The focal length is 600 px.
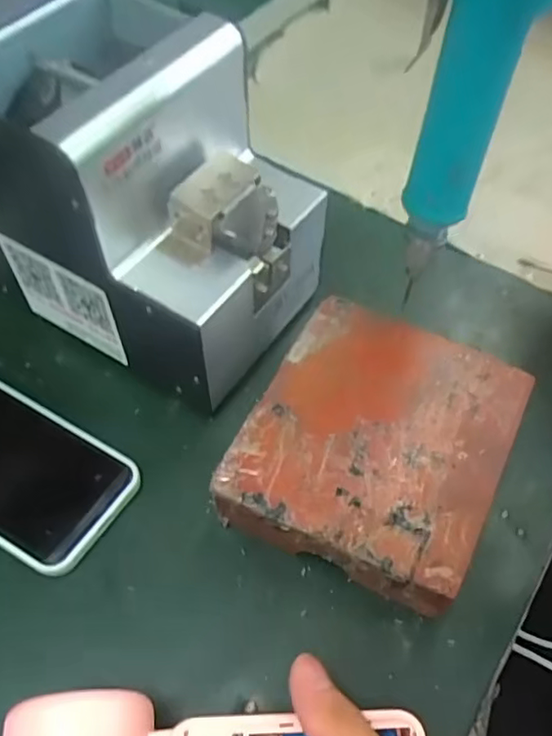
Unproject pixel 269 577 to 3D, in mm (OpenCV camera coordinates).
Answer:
(-4, 111, 302)

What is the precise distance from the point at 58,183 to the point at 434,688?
289mm

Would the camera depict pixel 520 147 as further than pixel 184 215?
Yes

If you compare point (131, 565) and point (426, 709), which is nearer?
point (426, 709)

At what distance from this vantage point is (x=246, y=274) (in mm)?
320

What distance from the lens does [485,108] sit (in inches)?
11.26

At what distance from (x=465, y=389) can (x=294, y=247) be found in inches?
4.92

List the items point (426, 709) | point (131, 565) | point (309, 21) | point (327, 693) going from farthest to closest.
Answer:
point (309, 21) → point (131, 565) → point (426, 709) → point (327, 693)

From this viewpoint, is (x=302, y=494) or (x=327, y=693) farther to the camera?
(x=302, y=494)

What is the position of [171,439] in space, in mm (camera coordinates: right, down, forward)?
(-59, 43, 347)

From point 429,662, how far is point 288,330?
0.731ft

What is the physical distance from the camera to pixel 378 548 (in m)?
0.27

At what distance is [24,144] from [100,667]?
236mm

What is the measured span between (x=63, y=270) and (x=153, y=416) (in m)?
0.09

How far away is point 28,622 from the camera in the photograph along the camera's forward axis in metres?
0.29

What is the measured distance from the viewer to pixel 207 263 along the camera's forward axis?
32.3 cm

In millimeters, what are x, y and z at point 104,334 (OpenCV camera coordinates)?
(-98, -16, 360)

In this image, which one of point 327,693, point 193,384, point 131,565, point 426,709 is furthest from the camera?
point 193,384

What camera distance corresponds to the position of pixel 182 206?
0.32 metres

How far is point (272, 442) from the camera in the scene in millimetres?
306

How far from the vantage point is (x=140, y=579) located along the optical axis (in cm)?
30.1

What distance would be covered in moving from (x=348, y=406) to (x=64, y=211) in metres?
0.16

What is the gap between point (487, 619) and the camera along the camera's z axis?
0.936ft
